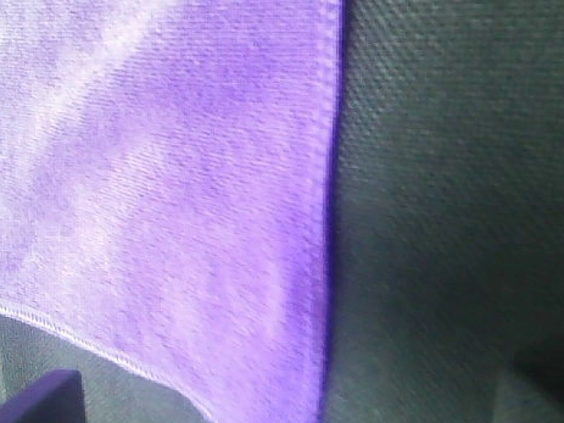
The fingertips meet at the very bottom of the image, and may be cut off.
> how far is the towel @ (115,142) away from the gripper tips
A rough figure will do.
9 centimetres
